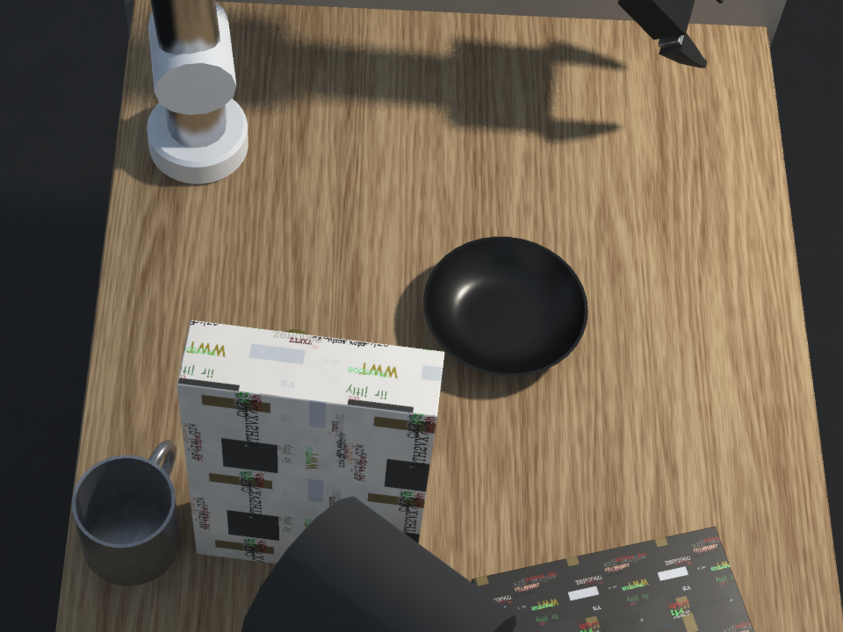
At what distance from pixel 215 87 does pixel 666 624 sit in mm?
623

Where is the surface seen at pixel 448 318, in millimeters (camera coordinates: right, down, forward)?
(25, 2, 1622)

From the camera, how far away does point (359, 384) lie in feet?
4.10

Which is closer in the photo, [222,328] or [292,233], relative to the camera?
[222,328]

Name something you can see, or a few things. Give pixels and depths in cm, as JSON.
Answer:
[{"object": "box", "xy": [300, 434], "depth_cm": 128.5}]

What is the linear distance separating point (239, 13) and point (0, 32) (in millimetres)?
992

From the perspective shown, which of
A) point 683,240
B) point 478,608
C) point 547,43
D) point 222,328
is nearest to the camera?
point 478,608

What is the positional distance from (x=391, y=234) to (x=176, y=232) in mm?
205

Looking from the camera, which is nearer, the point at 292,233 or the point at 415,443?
the point at 415,443

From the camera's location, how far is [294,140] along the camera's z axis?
1.73 metres

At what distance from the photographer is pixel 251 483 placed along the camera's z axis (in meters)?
1.36

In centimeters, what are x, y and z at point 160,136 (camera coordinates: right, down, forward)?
(-25.2, -17.3, 168.0)

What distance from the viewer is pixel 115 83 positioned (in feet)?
8.68

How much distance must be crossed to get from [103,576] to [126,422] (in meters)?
0.15

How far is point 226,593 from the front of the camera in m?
1.48

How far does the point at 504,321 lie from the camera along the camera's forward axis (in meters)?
1.63

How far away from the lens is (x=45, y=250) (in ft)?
8.14

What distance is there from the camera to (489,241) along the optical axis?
5.401 feet
